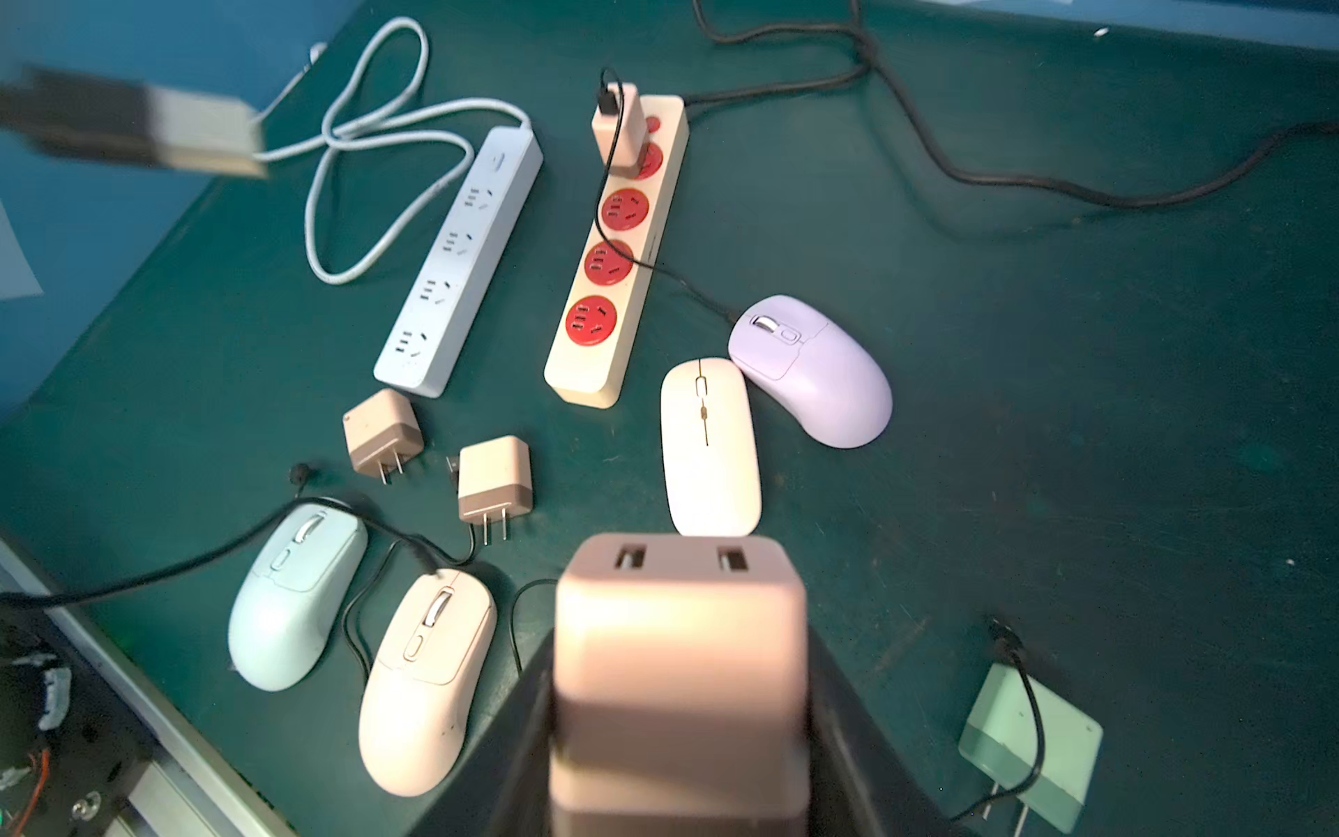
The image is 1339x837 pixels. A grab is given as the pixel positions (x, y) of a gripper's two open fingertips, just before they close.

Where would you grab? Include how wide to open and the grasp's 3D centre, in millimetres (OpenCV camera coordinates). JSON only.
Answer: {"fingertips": [[585, 234], [686, 223]], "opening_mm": 84, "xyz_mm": [-27, -130, 384]}

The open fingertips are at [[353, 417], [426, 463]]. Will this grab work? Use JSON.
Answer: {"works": true}

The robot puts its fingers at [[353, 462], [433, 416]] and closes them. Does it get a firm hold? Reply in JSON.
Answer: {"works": true}

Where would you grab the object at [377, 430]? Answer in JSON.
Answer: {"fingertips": [[345, 479], [445, 418]]}

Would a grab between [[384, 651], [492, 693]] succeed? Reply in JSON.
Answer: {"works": true}

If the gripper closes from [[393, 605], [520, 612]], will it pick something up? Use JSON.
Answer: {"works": true}

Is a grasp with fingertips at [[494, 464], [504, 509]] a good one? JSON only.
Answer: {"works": false, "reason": "too_narrow"}

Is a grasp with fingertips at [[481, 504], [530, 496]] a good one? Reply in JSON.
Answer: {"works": false, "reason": "too_narrow"}

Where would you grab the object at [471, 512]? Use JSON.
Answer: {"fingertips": [[488, 428], [511, 551]]}

